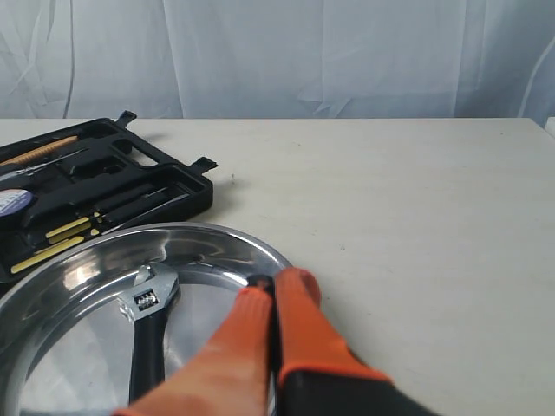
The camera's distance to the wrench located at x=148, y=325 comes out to 33.9 cm.
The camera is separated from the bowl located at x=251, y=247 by 36.7 cm.
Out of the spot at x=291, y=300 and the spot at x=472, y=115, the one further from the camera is the spot at x=472, y=115.
